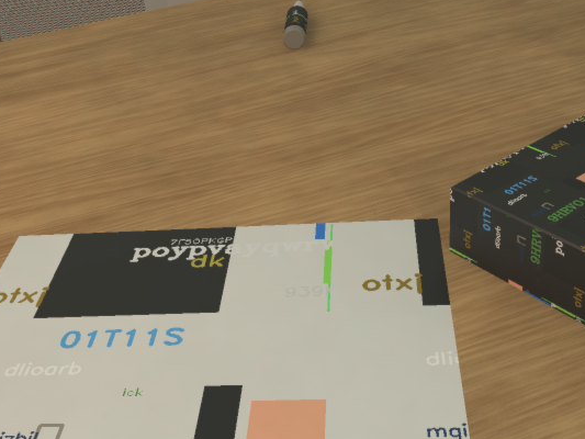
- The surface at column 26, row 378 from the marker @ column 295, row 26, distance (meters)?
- That's roughly 0.347 meters.
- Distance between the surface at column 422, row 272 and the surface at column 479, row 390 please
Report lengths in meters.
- Somewhere around 0.075 meters.
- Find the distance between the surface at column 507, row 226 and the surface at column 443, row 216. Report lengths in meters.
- It's about 0.065 meters.
